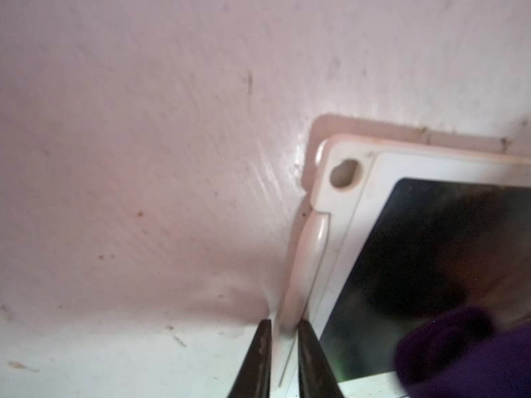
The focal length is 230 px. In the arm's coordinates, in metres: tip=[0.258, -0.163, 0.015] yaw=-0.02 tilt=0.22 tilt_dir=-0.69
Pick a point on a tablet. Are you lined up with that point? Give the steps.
Tablet: at (345, 215)
Spot straight below the gripper: (281, 333)
Error right in the image ≈ 0.019 m
Error up in the image ≈ 0.054 m
Image right, in the arm's axes = (cos(yaw), sin(yaw)) = (cos(-0.02), sin(-0.02)) = (1.000, -0.020)
Image up, in the arm's axes = (-sin(yaw), cos(yaw)) = (0.020, 1.000)
Move = error right · image right + error up · image up = 0.019 · (1.000, -0.020) + 0.054 · (0.020, 1.000) = (0.020, 0.054) m
Target = tip + move = (0.258, -0.163) + (0.020, 0.054) = (0.278, -0.109) m
Length of the move = √(0.020² + 0.054²) = 0.058 m
Lined up (within 0.02 m)? 0.058 ≥ 0.02, so no
